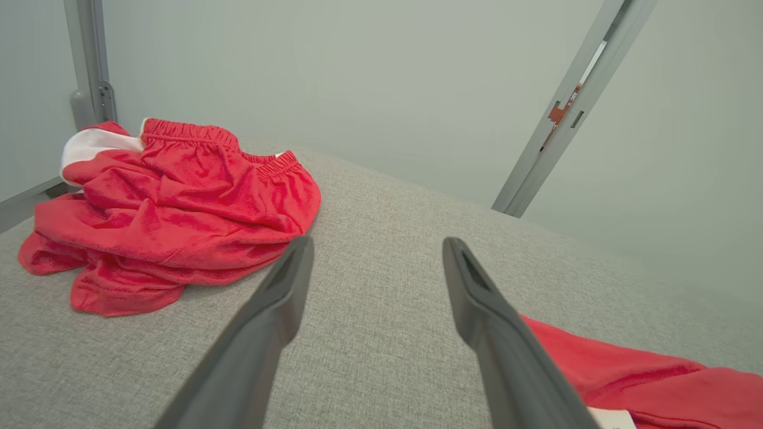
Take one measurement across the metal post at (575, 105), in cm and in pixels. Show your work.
True size ≈ 8.1 cm
Edges: (554, 93), (589, 113)
Size in the image = √((589 - 554)² + (113 - 93)²) = 40 px
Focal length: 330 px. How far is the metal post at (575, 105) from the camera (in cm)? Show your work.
Depth = focal length × true size / size in the image = 330 × 8.1 / 40 = 66.8 cm
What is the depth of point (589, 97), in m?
0.609
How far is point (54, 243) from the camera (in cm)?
19.6
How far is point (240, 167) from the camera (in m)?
0.242
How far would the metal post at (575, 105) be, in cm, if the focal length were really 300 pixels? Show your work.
Depth = focal length × true size / size in the image = 300 × 8.1 / 40 = 60.8 cm
